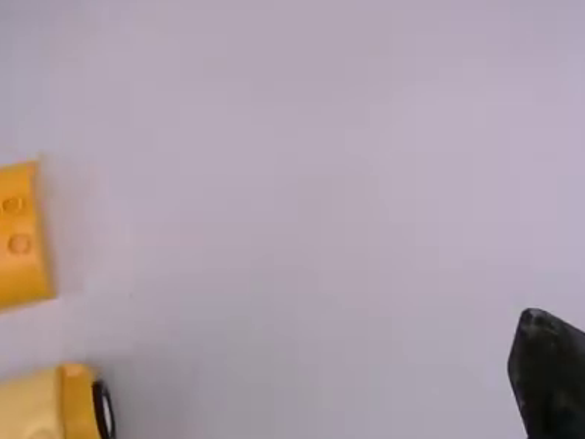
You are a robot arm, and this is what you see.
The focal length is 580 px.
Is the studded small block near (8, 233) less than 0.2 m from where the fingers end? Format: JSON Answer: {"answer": true}
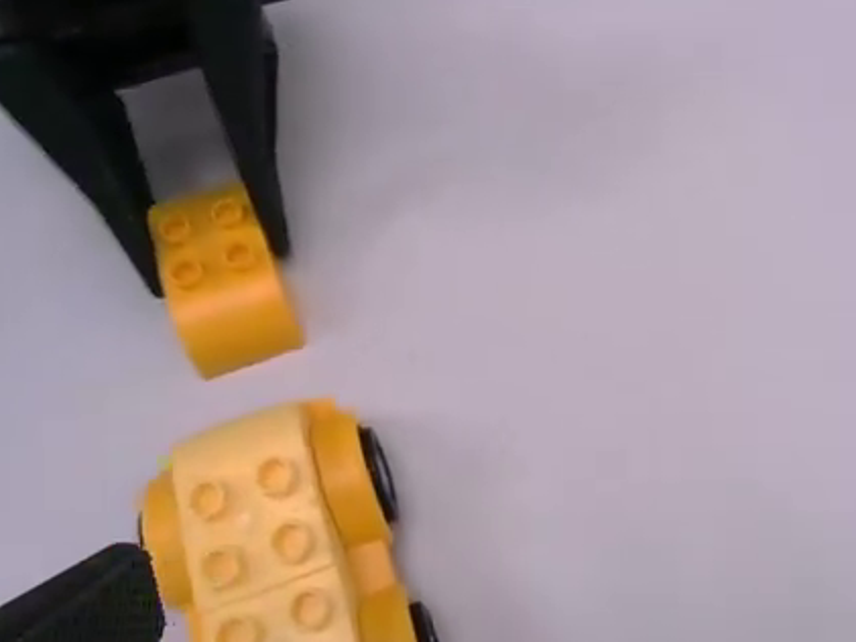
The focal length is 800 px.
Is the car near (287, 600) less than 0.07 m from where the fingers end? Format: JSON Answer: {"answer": false}
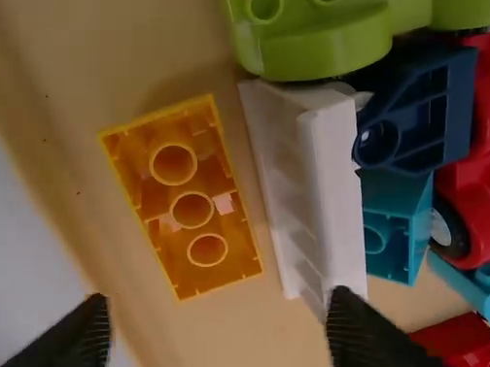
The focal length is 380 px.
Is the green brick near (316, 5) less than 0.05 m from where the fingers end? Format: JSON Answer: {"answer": false}
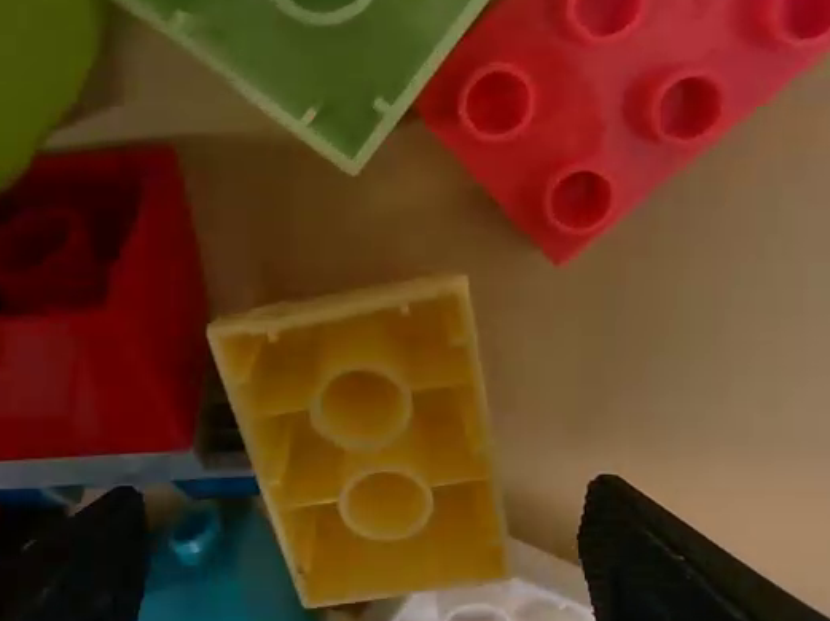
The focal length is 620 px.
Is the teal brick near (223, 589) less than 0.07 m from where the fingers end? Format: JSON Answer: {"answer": true}
